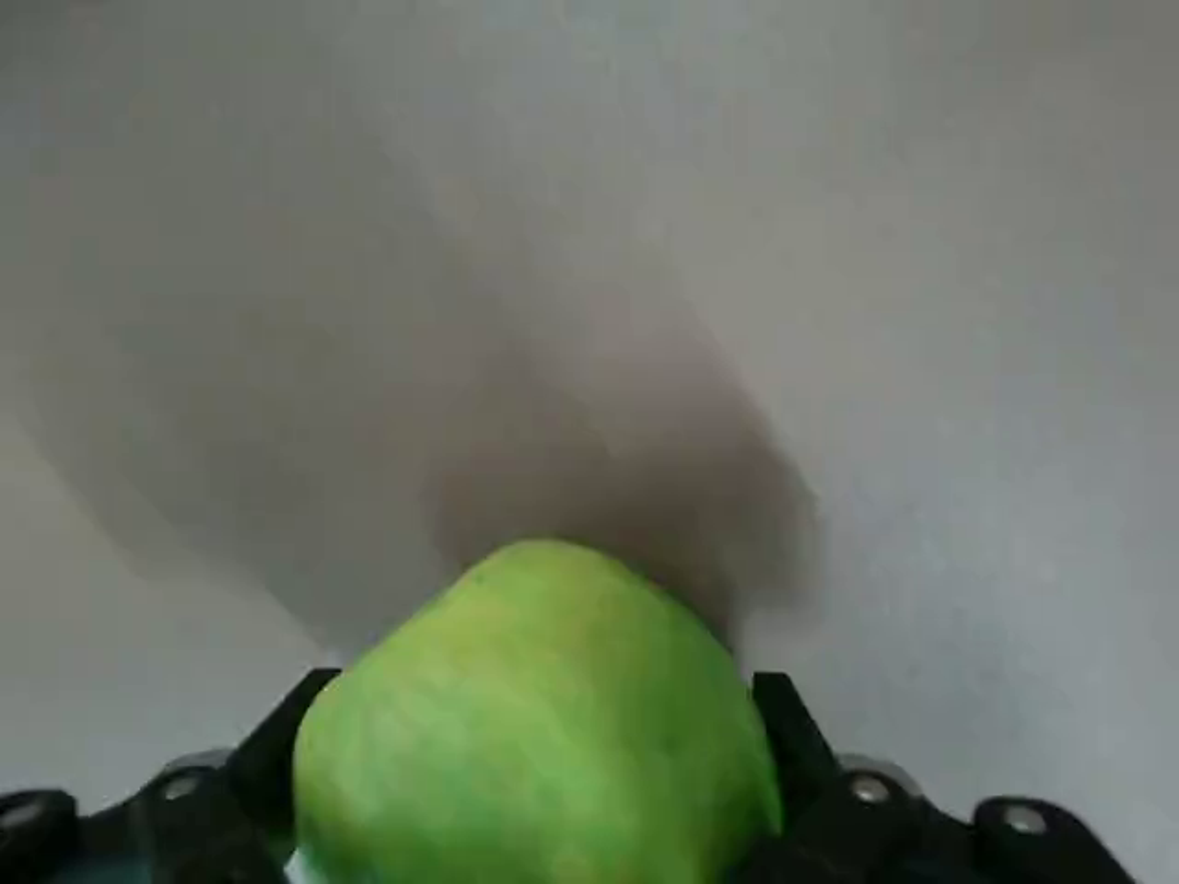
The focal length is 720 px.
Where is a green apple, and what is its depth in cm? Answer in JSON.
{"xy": [555, 726], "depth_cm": 9.9}
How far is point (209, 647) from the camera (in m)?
0.176
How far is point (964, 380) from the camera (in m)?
0.143
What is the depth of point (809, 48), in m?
0.130
